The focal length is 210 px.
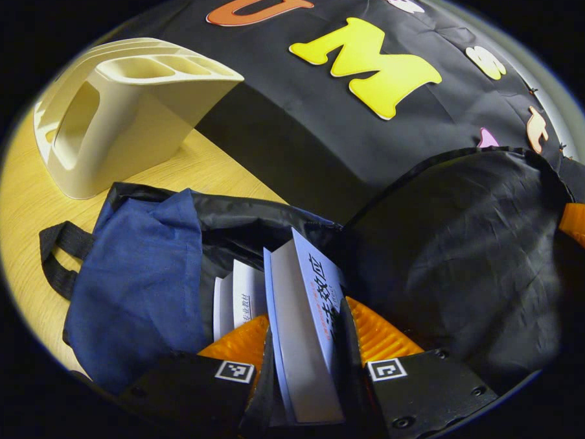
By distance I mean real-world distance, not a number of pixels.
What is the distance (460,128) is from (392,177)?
0.971 feet

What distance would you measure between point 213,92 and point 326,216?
1.431 ft

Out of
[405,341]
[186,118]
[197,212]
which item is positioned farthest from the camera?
[186,118]

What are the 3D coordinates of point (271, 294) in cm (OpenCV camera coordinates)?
(-1.5, 5.7, 12.9)

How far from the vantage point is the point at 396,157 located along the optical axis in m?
0.445

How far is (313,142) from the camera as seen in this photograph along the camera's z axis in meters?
0.446

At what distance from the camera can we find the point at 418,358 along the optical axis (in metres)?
0.054

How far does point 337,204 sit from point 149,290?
18.72 inches

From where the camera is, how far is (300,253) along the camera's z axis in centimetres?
14.4

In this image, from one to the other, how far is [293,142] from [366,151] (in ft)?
0.581

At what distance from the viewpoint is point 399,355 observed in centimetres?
6.7

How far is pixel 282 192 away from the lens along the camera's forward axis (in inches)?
20.63

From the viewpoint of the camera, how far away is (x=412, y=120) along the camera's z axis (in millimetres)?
401

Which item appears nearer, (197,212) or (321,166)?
(197,212)

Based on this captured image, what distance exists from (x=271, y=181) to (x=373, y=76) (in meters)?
0.416

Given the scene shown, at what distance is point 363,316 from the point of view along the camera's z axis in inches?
4.41

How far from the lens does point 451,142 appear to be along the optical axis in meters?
0.400

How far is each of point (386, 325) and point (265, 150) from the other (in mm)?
468

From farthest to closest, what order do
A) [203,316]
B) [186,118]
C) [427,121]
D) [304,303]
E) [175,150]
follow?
[427,121] > [175,150] > [186,118] > [203,316] > [304,303]

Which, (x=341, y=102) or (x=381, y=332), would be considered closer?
(x=381, y=332)

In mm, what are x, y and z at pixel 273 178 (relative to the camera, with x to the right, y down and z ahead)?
(-50, -116, 504)

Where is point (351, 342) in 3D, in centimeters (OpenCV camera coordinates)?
(2.9, 7.2, 8.5)

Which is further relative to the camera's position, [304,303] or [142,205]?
[142,205]
